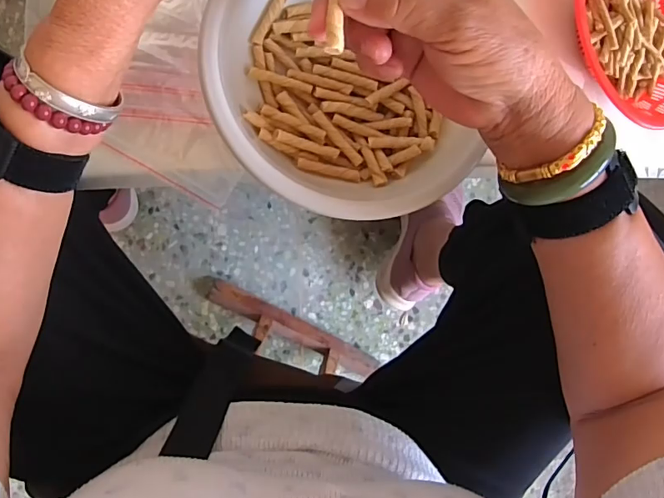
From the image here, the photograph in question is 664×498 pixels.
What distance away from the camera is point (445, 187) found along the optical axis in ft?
1.041

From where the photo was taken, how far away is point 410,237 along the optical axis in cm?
77.7

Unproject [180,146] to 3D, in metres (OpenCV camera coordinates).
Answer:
(-0.106, -0.073, 0.347)

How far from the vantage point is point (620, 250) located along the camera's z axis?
242mm

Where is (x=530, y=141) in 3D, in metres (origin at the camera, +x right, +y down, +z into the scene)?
(0.098, -0.050, 0.233)

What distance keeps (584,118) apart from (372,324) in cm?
67.4

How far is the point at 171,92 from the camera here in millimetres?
339

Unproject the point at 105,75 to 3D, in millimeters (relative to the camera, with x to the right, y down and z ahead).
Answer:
(-98, -77, 200)

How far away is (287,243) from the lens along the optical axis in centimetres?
81.4

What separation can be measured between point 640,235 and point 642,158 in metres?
0.239

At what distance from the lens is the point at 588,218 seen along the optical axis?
9.47 inches

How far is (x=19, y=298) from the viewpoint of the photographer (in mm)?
236

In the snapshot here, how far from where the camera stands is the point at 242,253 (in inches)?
31.83

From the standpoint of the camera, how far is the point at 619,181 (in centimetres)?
23.4
